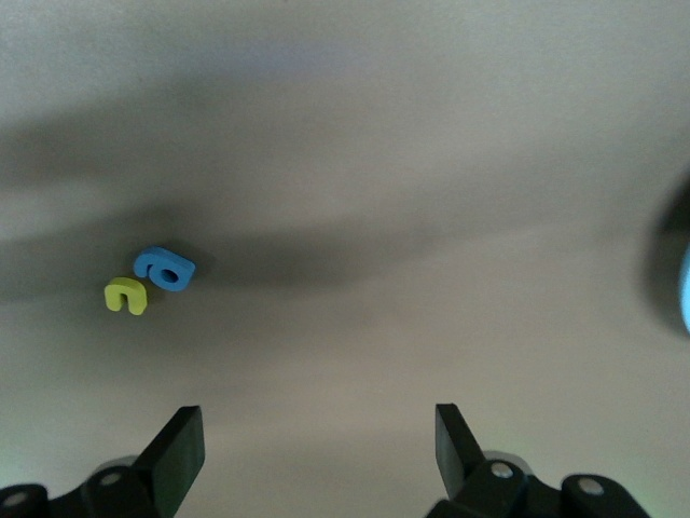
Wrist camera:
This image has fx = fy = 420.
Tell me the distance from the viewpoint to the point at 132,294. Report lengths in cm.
26.4
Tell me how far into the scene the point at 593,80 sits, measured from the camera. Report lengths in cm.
19.3
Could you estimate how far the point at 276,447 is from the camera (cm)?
37.6
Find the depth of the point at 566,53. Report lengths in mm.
187
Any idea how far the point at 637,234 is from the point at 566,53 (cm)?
11.8
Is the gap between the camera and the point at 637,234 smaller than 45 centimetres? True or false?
True
